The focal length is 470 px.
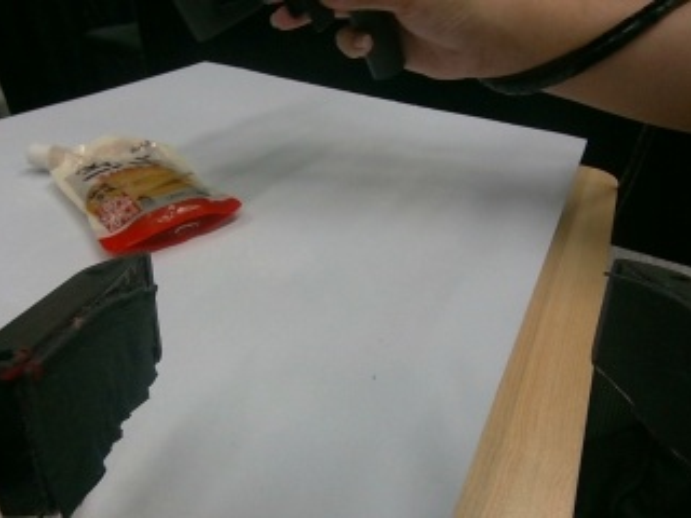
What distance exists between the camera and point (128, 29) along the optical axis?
65.73 inches

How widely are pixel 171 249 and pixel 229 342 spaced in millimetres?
91

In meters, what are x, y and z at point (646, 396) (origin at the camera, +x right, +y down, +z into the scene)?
(0.051, 0.023, 0.080)

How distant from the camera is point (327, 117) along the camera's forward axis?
0.498 m

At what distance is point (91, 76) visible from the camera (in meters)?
2.222

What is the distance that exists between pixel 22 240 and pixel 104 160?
10.2 cm

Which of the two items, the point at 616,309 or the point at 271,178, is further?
the point at 271,178

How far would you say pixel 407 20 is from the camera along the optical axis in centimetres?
27.7

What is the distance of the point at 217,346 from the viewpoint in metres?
0.225

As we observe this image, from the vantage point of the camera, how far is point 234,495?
0.167 meters

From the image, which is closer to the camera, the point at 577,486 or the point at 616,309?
the point at 616,309

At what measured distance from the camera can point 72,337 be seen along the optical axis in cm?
6.5

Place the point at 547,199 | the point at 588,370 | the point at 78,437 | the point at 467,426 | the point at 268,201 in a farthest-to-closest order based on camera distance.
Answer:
the point at 547,199 > the point at 268,201 > the point at 588,370 > the point at 467,426 > the point at 78,437

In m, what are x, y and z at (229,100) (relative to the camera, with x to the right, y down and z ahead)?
(-0.131, -0.180, 0.528)

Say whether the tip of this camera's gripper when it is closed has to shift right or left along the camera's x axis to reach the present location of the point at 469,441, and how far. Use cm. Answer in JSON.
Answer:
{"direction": "right", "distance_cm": 4.4}

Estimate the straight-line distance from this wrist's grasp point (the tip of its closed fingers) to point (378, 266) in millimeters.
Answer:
175

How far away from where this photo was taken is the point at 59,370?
63 mm

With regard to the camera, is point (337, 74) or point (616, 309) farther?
point (337, 74)

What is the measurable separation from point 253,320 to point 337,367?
0.053m

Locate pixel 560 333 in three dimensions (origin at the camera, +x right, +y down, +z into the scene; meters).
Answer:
(0.127, 0.044, 0.279)

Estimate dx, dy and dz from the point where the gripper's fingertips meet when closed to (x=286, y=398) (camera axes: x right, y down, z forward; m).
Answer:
(-0.032, 0.053, 0.090)

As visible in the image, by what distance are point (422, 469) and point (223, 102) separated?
458mm

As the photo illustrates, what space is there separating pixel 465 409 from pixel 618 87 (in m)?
0.218

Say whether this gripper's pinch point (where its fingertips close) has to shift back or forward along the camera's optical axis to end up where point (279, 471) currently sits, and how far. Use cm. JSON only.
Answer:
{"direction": "forward", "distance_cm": 6.2}

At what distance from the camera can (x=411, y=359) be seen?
22.7 centimetres

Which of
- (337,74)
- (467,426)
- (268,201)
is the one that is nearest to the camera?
(467,426)

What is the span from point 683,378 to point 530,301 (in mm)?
204
